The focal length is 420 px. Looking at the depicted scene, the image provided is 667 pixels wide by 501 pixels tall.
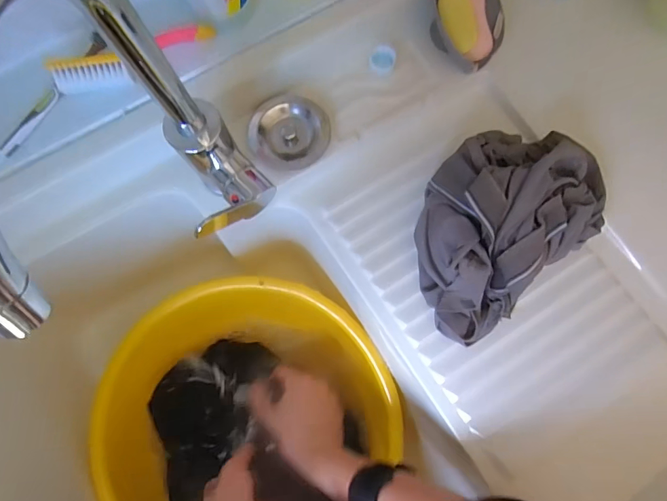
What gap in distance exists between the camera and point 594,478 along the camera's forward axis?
0.393 metres

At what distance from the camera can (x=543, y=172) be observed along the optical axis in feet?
1.156

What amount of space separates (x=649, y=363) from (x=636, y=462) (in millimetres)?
94

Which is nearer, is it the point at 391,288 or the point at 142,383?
the point at 391,288

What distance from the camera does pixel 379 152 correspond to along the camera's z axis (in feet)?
1.533

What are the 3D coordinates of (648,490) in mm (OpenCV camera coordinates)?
(291, 222, 385)

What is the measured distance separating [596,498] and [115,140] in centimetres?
57.2

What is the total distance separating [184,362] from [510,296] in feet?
1.315

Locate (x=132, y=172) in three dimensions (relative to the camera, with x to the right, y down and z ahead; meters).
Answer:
(-0.211, -0.082, 0.452)

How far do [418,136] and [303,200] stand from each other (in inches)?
5.75

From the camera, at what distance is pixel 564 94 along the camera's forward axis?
524mm

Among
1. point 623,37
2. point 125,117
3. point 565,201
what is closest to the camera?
point 565,201

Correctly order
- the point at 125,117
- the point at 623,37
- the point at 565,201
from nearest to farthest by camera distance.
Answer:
the point at 565,201, the point at 125,117, the point at 623,37

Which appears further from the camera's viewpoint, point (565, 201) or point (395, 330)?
point (395, 330)

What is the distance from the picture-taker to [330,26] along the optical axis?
45.0cm

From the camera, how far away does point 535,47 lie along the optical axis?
529mm

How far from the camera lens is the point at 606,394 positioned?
1.361 ft

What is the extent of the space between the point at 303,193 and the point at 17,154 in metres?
0.269

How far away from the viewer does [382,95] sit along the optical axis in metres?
0.472

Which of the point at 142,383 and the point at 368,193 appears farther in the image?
the point at 142,383

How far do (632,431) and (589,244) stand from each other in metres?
0.185

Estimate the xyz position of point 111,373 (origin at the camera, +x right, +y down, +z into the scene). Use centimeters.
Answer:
(-25.9, 14.4, 50.3)

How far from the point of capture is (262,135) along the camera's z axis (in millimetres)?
455
